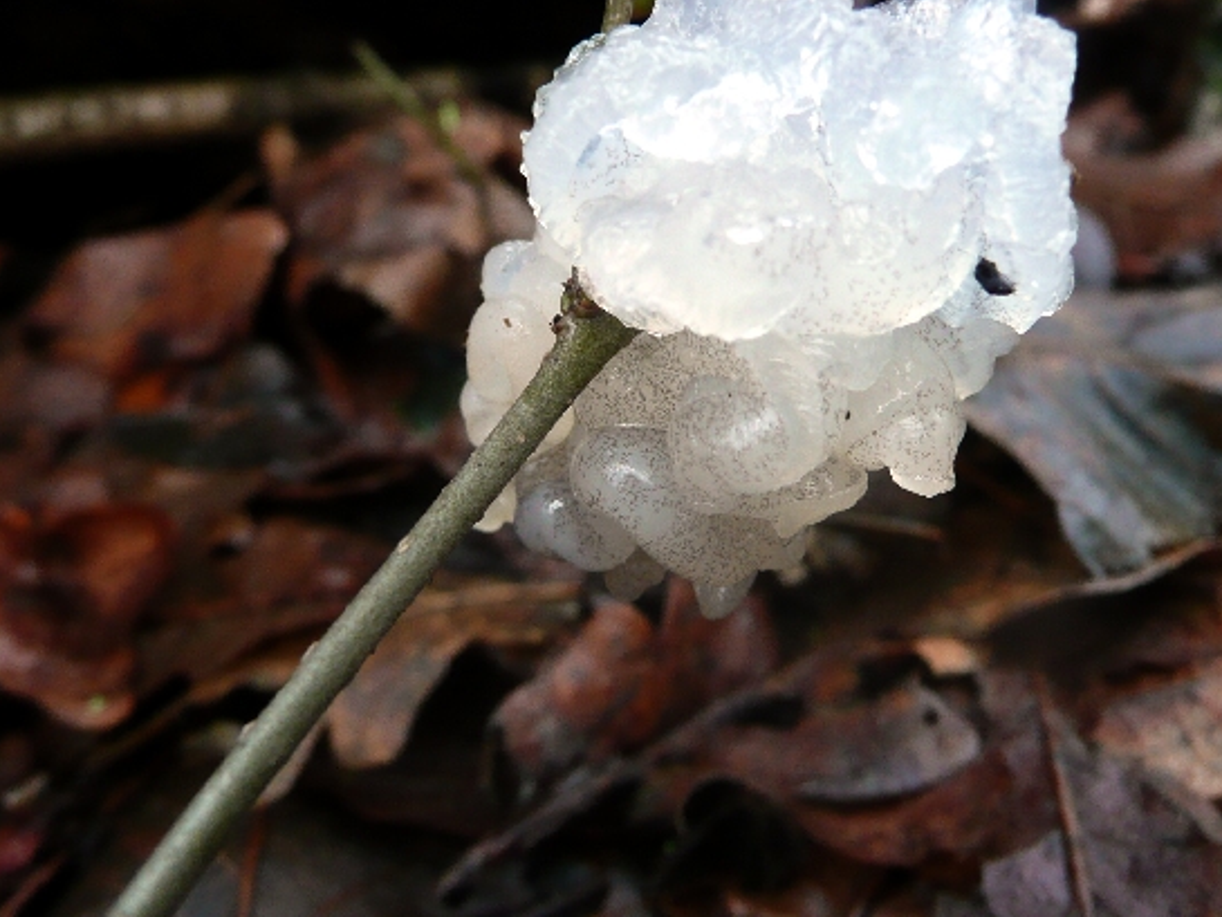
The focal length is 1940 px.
how far away is the decaying leaf @ [628, 682] from the camera in this shot
[A] 16 centimetres [B] 8 centimetres [C] 11 centimetres
A
From this vantage point, how far off is the white fungal cap @ [776, 258]?
[A] 11 centimetres [B] 16 centimetres
A
In this photo, does the thin branch @ [418, 108] lie less than 40 centimetres from the point the shot was taken from?
[A] Yes [B] No
A
